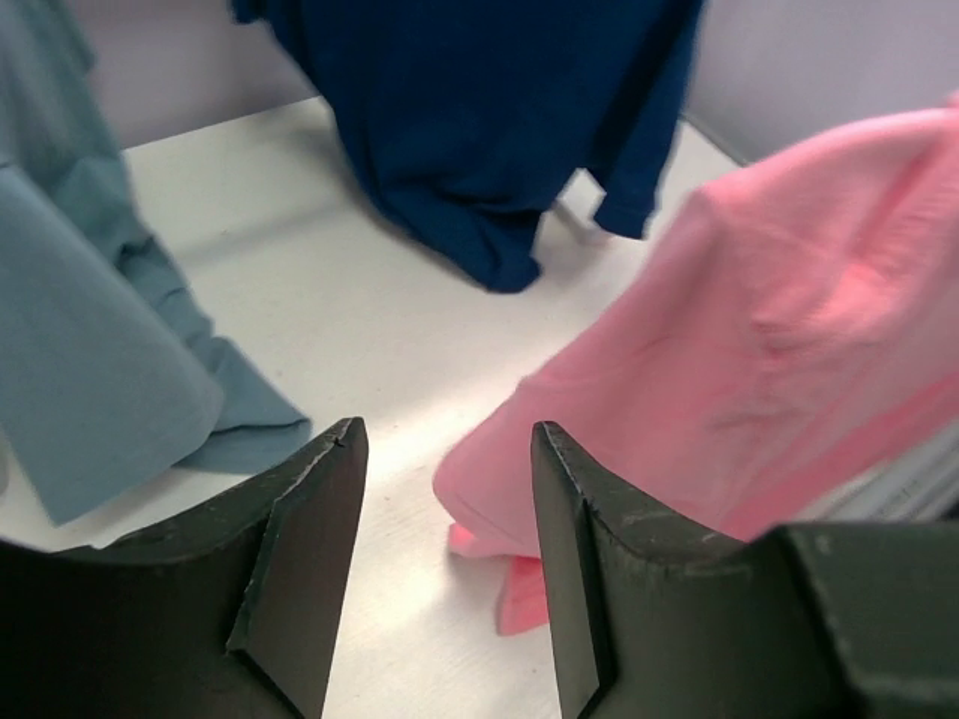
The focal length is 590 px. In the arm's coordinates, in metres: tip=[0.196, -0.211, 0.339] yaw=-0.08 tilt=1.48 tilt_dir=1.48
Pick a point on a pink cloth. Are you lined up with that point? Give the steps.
Pink cloth: at (764, 280)
Going straight down, the gripper lands at: (404, 642)
Offset right in the picture: about 0.083 m
Offset up in the picture: about 0.039 m
Picture right, in the arm's axes = (cos(yaw), sin(yaw)) = (cos(-0.08), sin(-0.08)) = (0.997, -0.080)
Picture up, in the arm's axes = (-sin(yaw), cos(yaw)) = (0.080, 0.997)
Move = offset right * picture right + offset up * picture up = 0.083 * (0.997, -0.080) + 0.039 * (0.080, 0.997) = (0.086, 0.032) m
New position = tip + move = (0.196, -0.211) + (0.086, 0.032) = (0.282, -0.179) m
Distance to move = sqrt(0.086^2 + 0.032^2) = 0.092 m
Lined up (within 0.02 m)? 0.092 >= 0.02, so no
